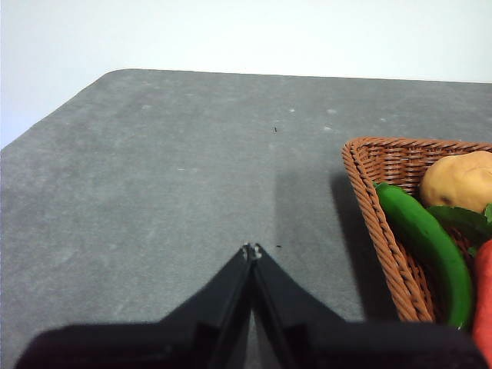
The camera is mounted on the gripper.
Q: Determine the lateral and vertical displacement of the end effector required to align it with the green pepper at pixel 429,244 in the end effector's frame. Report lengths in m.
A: Right by 0.132 m, down by 0.060 m
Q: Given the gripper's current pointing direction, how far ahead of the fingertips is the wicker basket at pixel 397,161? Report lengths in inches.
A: 8.7 in
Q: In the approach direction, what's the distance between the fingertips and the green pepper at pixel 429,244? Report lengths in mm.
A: 114 mm
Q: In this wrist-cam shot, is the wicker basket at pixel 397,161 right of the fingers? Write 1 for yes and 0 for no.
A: 1
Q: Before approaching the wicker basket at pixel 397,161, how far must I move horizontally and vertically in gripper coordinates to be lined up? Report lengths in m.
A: Right by 0.145 m, down by 0.028 m
